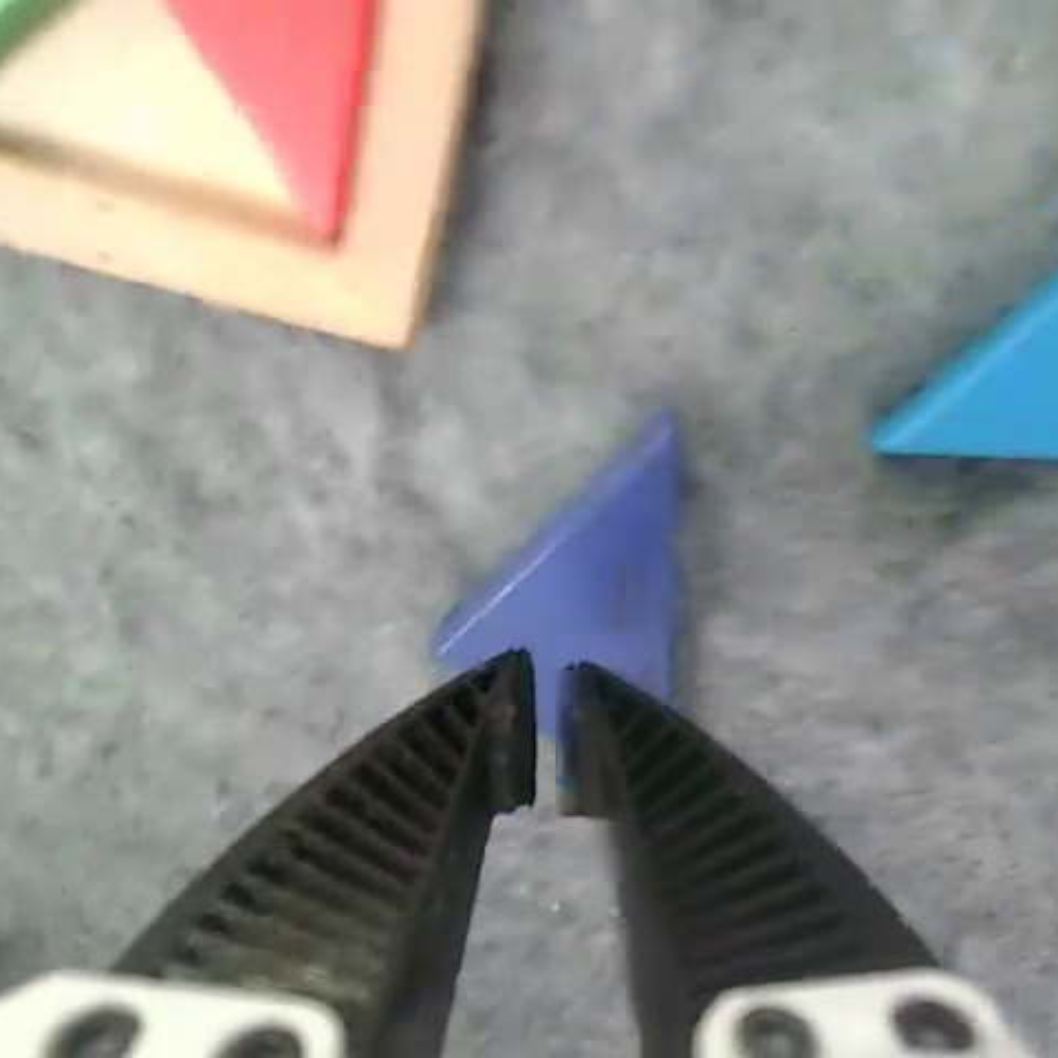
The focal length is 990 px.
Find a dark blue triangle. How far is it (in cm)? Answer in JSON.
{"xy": [580, 578], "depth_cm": 14.0}
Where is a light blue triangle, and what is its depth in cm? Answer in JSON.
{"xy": [1052, 351], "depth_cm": 12.5}
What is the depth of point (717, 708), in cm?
15.5
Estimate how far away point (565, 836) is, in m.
0.166
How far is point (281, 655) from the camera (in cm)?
15.2
